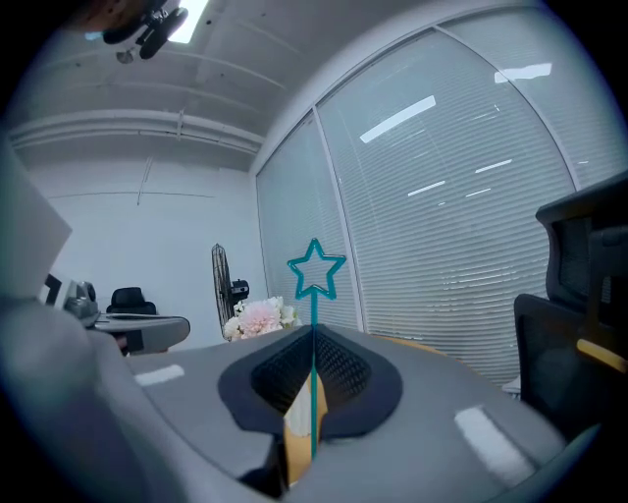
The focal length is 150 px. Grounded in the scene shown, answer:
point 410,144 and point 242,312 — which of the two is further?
point 410,144

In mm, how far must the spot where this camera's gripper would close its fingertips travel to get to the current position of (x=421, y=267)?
642

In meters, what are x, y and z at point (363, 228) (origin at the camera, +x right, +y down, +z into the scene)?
(0.254, -0.118, 0.750)

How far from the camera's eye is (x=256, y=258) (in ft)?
5.468

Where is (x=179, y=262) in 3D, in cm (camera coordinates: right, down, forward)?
(-137.2, 12.0, 119.1)

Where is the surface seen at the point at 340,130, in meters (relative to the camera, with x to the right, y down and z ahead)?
(0.164, -0.787, 0.805)

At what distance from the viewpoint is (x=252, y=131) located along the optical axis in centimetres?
179.5

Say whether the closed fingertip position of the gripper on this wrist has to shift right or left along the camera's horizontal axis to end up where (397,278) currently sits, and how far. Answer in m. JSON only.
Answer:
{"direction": "right", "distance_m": 0.391}

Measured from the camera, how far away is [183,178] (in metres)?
1.358

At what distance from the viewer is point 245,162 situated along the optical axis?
1.941 metres

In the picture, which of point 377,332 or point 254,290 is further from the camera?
point 254,290

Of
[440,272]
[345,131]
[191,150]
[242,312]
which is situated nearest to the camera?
[242,312]

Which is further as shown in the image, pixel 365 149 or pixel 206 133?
pixel 206 133

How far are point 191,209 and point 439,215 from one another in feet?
6.947

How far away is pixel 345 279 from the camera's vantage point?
838mm

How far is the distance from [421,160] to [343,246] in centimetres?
58.2

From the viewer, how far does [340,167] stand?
0.830 metres

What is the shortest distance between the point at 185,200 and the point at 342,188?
173.6 centimetres

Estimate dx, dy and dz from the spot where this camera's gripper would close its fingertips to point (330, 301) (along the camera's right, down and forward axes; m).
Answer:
(0.105, 0.268, 0.814)

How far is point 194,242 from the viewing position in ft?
4.357

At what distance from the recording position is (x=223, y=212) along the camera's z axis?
158.3cm

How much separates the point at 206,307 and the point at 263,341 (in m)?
1.663

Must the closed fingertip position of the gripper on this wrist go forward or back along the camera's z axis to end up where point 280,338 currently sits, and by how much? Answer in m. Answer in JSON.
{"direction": "back", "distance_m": 0.023}

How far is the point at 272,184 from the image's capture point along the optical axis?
4.723ft

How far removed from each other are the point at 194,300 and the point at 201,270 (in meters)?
0.307

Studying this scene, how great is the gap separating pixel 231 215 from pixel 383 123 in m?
1.735

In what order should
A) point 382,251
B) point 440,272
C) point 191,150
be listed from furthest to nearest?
point 191,150 → point 382,251 → point 440,272
